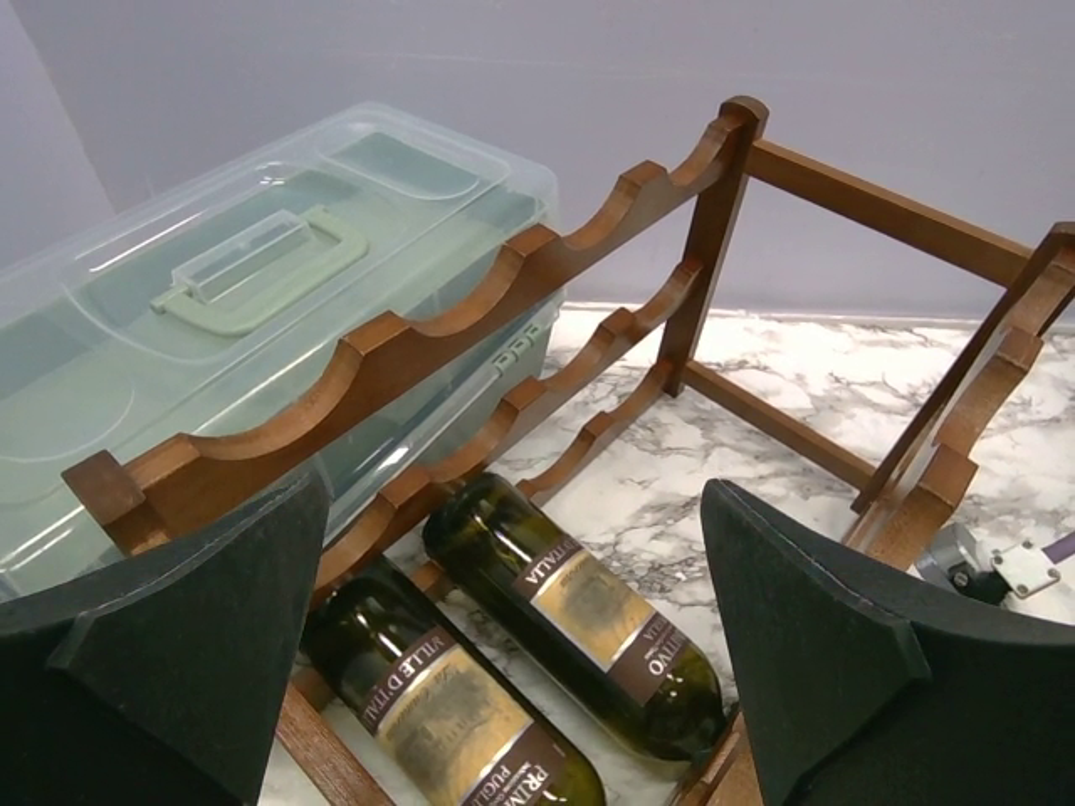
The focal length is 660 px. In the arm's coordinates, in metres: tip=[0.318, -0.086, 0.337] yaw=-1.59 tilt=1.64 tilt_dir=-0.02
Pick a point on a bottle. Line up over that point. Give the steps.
Bottle: at (439, 706)
Where the gripper would land: (493, 786)
Offset right in the picture ≈ -0.030 m
Offset up in the picture ≈ 0.035 m
Picture right, in the arm's axes = (cos(yaw), sin(yaw)) = (cos(-1.59), sin(-1.59)) = (-0.019, -1.000)
Picture up, in the arm's axes = (-sin(yaw), cos(yaw)) = (1.000, -0.019)
Move = offset right × picture right + offset up × picture up = -0.030 × (-0.019, -1.000) + 0.035 × (1.000, -0.019) = (0.036, 0.029) m
Goal = tip + move = (0.318, -0.086) + (0.036, 0.029) = (0.354, -0.057) m
Length of the move = √(0.036² + 0.029²) = 0.046 m
Lined up already (within 0.02 m)? 0.046 ≥ 0.02, so no
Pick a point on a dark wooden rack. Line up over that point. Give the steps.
Dark wooden rack: at (152, 499)
Where the gripper would land: (493, 786)
Offset right in the picture ≈ -0.118 m
Offset up in the picture ≈ 0.039 m
Picture right, in the arm's axes = (cos(yaw), sin(yaw)) = (cos(-1.59), sin(-1.59)) = (-0.019, -1.000)
Picture up, in the arm's axes = (-sin(yaw), cos(yaw)) = (1.000, -0.019)
Move = offset right × picture right + offset up × picture up = -0.118 × (-0.019, -1.000) + 0.039 × (1.000, -0.019) = (0.041, 0.117) m
Goal = tip + move = (0.318, -0.086) + (0.041, 0.117) = (0.359, 0.031) m
Length of the move = √(0.041² + 0.117²) = 0.124 m
Lined up already (within 0.02 m)? 0.124 ≥ 0.02, so no
